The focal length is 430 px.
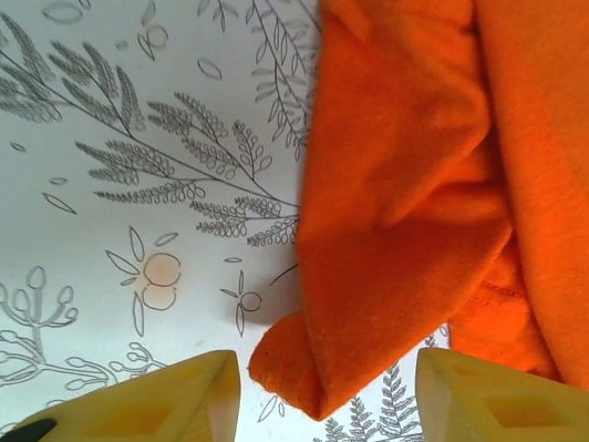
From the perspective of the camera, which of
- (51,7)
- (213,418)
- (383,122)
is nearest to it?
(213,418)

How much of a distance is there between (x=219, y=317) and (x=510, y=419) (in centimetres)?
9.1

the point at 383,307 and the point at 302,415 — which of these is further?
the point at 302,415

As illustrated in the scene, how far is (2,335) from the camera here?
0.398 feet

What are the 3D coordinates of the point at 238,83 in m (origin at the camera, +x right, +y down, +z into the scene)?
(-0.017, -0.042, 0.132)

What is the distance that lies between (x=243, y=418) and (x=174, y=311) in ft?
0.143

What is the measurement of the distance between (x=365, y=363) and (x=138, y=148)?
0.288ft

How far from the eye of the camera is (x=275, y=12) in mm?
132

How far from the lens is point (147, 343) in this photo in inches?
5.24

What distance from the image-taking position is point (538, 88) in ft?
0.393

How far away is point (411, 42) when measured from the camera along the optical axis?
119mm

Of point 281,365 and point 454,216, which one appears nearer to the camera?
point 281,365

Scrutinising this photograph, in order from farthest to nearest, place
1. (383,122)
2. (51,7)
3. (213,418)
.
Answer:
(383,122), (51,7), (213,418)

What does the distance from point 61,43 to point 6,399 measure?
0.098m

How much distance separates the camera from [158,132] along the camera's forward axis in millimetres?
127

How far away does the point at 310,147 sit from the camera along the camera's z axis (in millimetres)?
139

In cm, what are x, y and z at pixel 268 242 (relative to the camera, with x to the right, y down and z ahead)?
(-0.8, 0.7, 14.1)

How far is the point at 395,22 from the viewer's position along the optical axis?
4.66 inches

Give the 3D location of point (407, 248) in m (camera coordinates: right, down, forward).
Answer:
(0.037, 0.009, 0.139)

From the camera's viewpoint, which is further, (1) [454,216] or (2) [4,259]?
(1) [454,216]

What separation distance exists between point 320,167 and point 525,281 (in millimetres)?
82

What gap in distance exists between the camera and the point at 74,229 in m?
0.123

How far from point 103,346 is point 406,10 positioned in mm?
129
